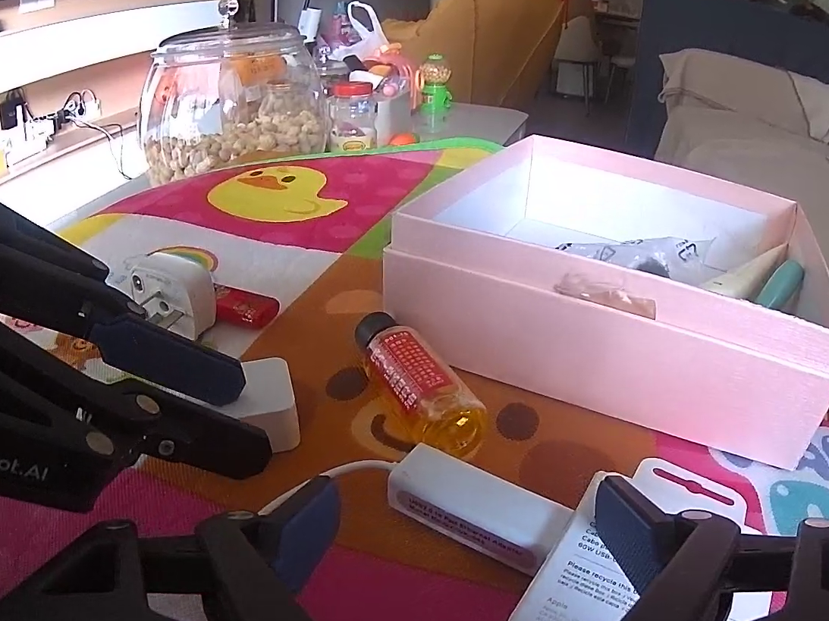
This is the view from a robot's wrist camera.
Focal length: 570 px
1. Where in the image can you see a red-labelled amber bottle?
(421, 384)
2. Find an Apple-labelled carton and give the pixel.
(580, 570)
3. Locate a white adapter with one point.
(474, 517)
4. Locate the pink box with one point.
(610, 358)
